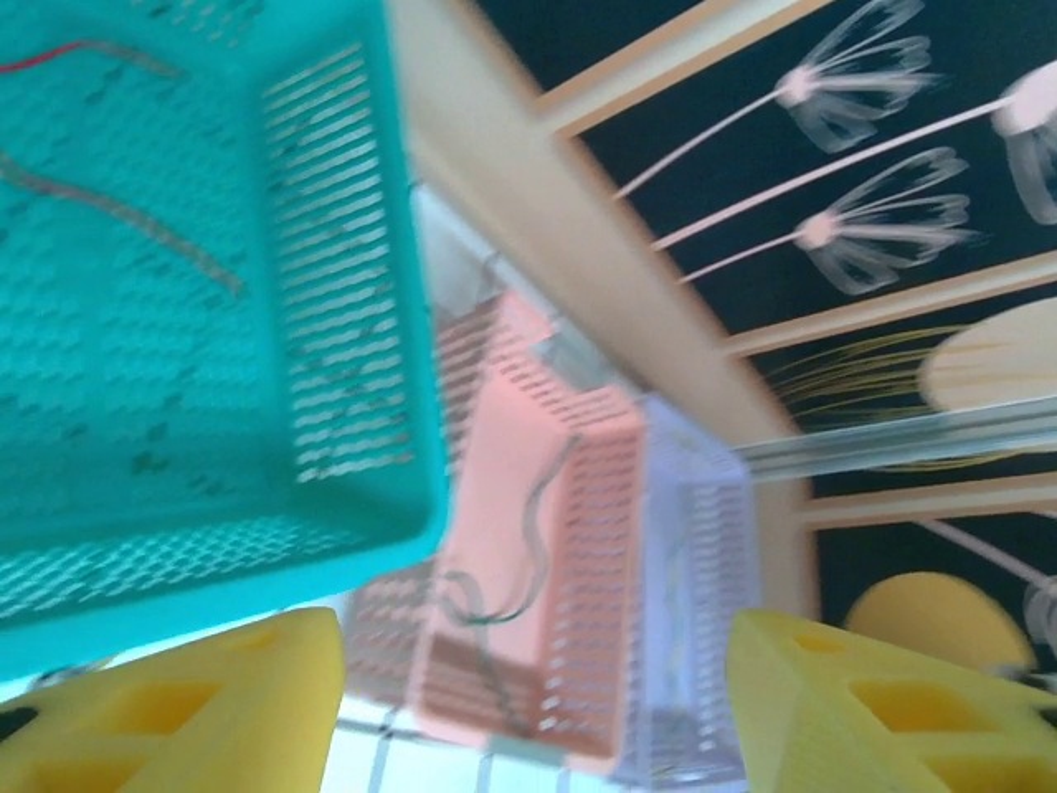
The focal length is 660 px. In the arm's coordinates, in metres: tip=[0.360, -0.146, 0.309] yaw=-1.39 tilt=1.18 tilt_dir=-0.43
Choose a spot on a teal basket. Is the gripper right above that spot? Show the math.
Teal basket: at (222, 446)
Spot straight below the gripper: (29, 653)
Offset right in the image ≈ 0.097 m
Offset up in the image ≈ 0.110 m
Image right, in the arm's axes = (cos(yaw), sin(yaw)) = (cos(-1.39), sin(-1.39)) = (0.180, -0.984)
Image up, in the arm's axes = (-sin(yaw), cos(yaw)) = (0.984, 0.180)
Move = offset right × image right + offset up × image up = 0.097 × (0.180, -0.984) + 0.110 × (0.984, 0.180) = (0.126, -0.076) m
Goal = tip + move = (0.360, -0.146) + (0.126, -0.076) = (0.486, -0.222) m
Distance to move = √(0.126² + (-0.076)²) = 0.147 m
Lined up (within 0.02 m)? 0.147 ≥ 0.02, so no
